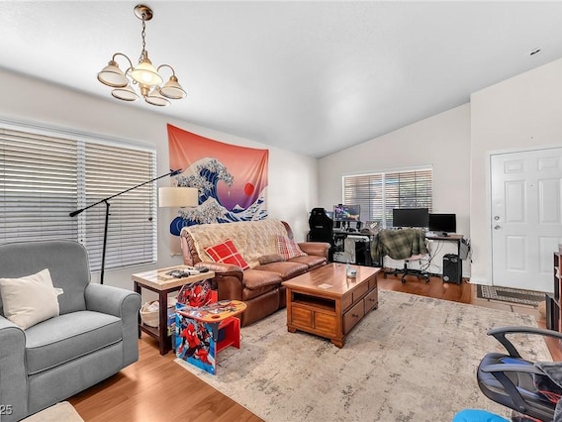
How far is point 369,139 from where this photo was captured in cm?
567

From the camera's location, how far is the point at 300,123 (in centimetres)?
432

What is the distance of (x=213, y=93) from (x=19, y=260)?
2284 millimetres

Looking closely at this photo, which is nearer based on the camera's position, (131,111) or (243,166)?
(131,111)

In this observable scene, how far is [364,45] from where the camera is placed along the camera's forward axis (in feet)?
8.55

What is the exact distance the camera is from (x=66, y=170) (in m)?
2.60

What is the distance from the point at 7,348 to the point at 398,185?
18.3ft

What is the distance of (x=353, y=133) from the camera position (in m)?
5.17

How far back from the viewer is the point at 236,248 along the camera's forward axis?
3.69 m

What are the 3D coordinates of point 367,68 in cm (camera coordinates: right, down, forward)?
(94, -155, 304)

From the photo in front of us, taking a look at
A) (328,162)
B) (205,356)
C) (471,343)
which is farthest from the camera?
(328,162)

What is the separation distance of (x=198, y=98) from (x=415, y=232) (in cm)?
367

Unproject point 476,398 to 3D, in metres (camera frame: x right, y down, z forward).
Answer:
(1.21, 1.16, 1.75)

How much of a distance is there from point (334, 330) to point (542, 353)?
1.66 m

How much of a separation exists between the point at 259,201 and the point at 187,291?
8.11ft

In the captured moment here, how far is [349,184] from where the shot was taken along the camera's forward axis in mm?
6063

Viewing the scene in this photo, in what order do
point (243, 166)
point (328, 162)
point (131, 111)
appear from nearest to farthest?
1. point (131, 111)
2. point (243, 166)
3. point (328, 162)

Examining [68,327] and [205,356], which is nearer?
[68,327]

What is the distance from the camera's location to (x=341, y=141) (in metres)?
5.53

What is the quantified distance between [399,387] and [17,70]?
12.5 ft

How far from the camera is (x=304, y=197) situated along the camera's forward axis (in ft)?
20.0

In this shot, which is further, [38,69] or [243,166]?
[243,166]

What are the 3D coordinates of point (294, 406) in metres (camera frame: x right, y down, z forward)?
(0.08, 1.19, 1.68)
